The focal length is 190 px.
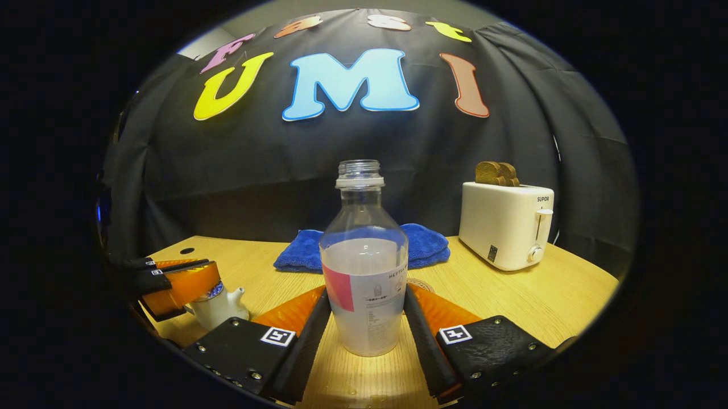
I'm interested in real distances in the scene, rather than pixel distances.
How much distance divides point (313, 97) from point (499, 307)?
61.6 cm

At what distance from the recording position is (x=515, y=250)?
0.212 meters

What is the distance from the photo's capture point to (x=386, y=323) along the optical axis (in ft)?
0.327

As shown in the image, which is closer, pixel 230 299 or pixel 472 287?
pixel 230 299

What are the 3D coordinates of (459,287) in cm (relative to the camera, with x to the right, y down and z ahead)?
(14.9, 13.8, 22.9)

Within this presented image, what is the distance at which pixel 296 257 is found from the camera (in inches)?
12.51

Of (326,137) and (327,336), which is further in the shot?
(326,137)

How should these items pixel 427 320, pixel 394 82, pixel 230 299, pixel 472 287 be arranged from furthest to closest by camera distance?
1. pixel 394 82
2. pixel 472 287
3. pixel 230 299
4. pixel 427 320

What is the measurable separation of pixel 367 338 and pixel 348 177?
127 mm

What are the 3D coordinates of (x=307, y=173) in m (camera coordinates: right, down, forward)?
(-0.139, -0.098, 0.417)

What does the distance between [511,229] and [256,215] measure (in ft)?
1.914

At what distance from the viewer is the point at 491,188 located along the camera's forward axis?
26.4 cm

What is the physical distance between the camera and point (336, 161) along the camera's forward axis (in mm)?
412

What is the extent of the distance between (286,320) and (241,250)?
43.5 centimetres

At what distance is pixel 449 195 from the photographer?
17.16 inches

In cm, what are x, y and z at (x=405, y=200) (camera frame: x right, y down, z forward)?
(10.0, -2.3, 43.7)

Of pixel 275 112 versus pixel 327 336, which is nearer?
pixel 327 336

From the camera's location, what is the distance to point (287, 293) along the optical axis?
0.239 metres

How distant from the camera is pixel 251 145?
0.392 m

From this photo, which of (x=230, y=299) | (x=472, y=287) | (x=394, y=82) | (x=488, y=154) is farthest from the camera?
(x=488, y=154)

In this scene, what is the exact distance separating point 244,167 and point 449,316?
1.773ft

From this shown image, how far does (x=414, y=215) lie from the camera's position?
44.7cm

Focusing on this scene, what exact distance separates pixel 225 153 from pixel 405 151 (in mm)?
514
